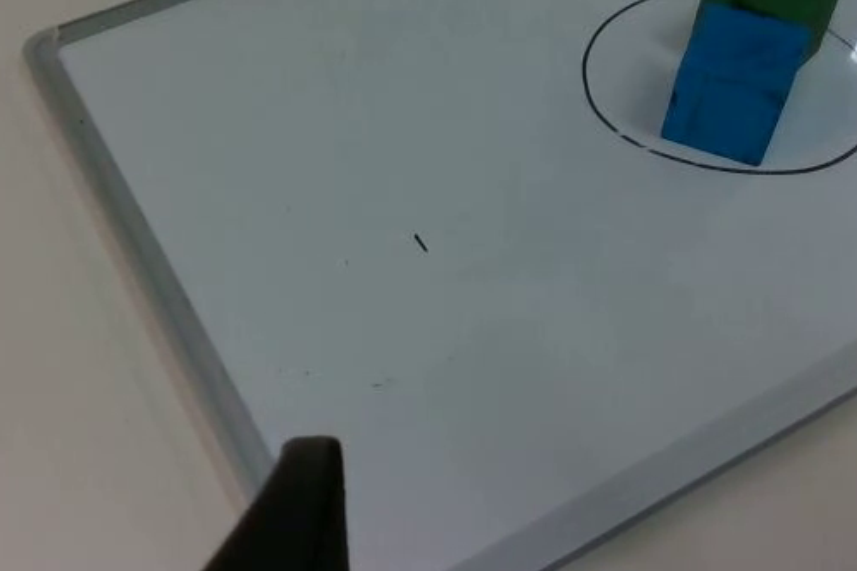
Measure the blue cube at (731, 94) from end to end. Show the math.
True size ≈ 6.7 cm
Endpoints: (712, 154), (758, 15)
Apparent size = √((758 − 712)² + (154 − 15)²) = 146 px
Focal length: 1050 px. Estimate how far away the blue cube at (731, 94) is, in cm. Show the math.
Depth = focal length × true size ÷ apparent size = 1050 × 6.7 ÷ 146 = 48.2 cm
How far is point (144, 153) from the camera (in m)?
0.531
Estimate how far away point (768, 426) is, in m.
0.420
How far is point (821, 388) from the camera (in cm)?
43.0
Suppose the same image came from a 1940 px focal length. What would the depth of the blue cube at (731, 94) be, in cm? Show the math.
Depth = focal length × true size ÷ apparent size = 1940 × 6.7 ÷ 146 = 89.0 cm
